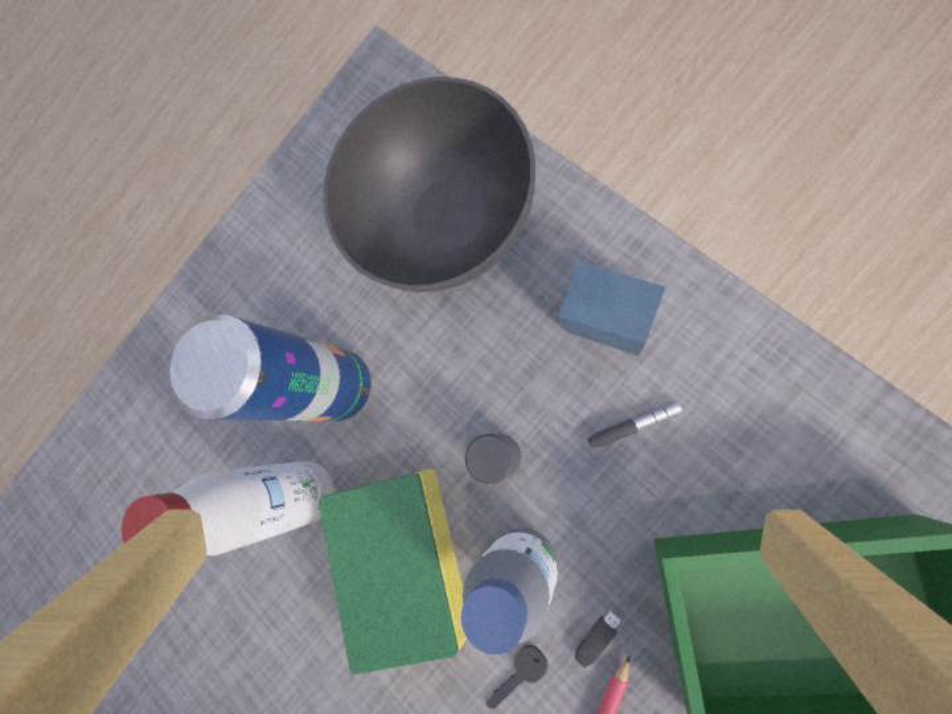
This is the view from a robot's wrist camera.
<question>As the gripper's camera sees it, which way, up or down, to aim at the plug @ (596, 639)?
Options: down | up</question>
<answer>down</answer>
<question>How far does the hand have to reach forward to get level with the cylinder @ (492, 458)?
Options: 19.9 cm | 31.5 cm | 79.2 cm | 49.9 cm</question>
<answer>19.9 cm</answer>
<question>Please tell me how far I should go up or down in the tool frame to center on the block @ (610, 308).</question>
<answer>up 0.6 cm</answer>
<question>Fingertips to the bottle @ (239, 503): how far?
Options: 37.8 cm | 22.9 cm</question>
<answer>22.9 cm</answer>
